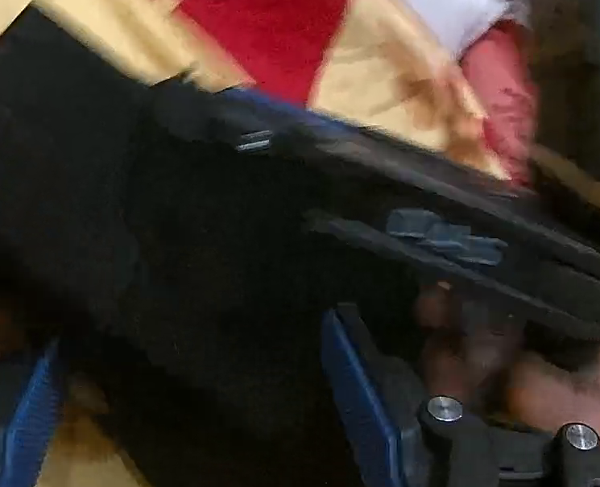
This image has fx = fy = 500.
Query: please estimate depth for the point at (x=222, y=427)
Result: 134 millimeters
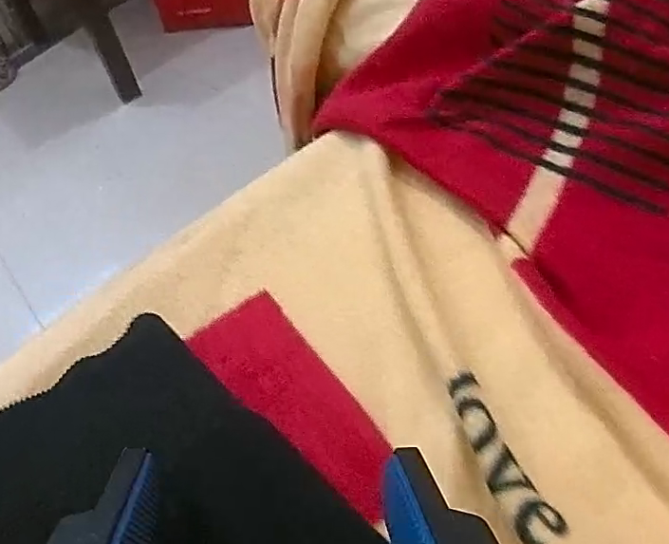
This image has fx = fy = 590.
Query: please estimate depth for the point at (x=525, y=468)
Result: 143 millimeters
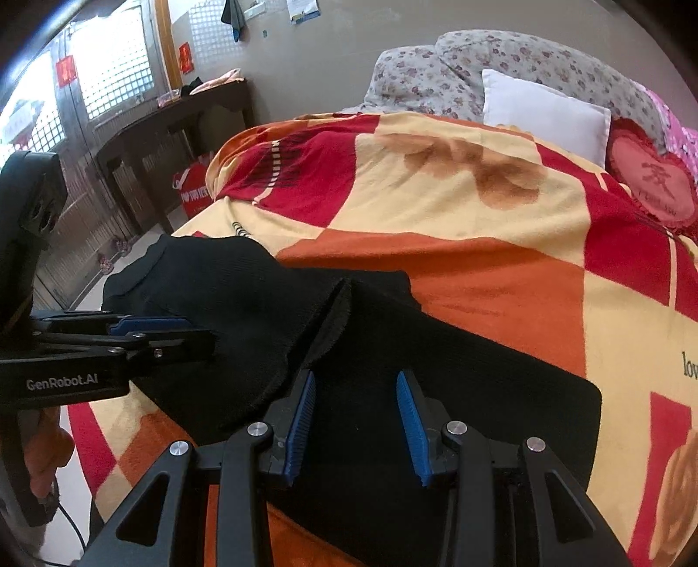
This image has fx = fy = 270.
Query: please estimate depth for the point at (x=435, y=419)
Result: 79 millimeters
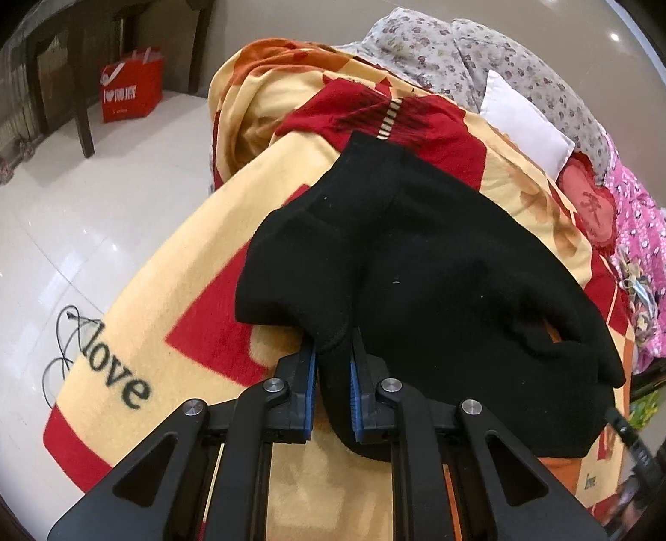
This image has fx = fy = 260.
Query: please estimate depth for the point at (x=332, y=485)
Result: 102 millimeters
